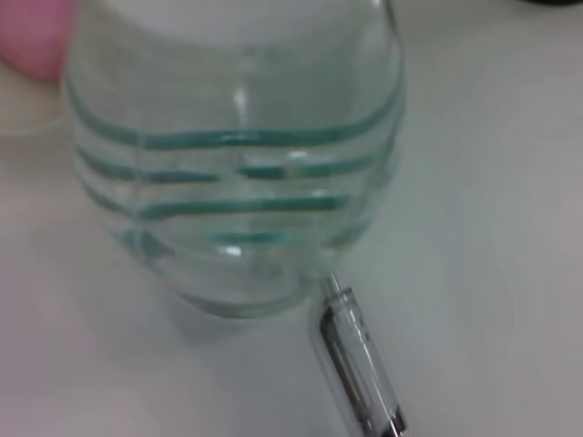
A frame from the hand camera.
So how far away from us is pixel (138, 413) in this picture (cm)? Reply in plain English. The photo places pixel (138, 413) at a depth of 19.4 cm.
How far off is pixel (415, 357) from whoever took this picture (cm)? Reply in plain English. Pixel (415, 357) has a depth from the camera of 20.3 cm.
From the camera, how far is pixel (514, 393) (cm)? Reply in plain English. Seen from the camera, pixel (514, 393) lies at a depth of 20.2 cm.
